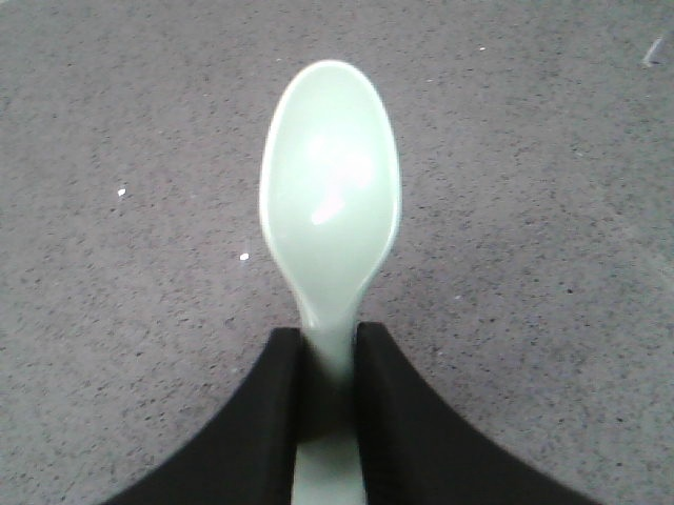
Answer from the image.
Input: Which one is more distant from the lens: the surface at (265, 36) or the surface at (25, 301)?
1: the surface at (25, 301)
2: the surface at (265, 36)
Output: 2: the surface at (265, 36)
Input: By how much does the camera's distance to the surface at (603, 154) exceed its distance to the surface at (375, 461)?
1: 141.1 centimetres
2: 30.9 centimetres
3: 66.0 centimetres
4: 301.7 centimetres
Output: 2: 30.9 centimetres
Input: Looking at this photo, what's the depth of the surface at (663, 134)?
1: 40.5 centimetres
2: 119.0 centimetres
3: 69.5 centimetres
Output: 1: 40.5 centimetres
